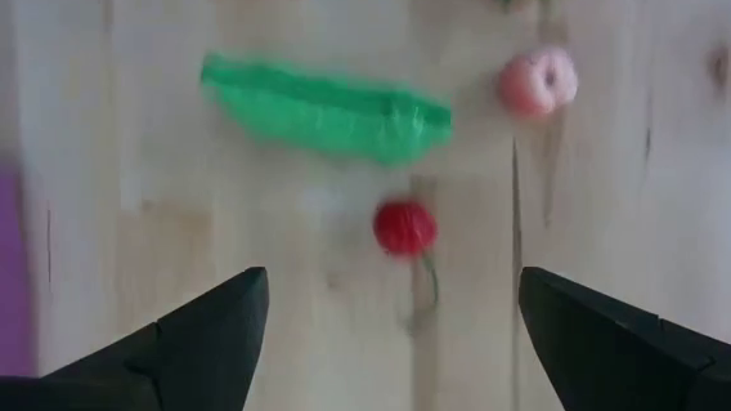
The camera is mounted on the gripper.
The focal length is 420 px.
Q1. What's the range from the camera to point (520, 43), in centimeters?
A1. Somewhere near 18.0 centimeters.

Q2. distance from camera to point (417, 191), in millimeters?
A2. I'd estimate 183 millimeters.

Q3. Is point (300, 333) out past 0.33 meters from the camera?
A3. No.

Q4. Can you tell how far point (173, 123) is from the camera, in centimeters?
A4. 19.0 centimeters.

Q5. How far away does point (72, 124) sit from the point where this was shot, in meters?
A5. 0.193 meters from the camera.

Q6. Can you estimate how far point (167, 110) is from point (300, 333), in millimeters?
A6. Estimated: 117 millimeters.

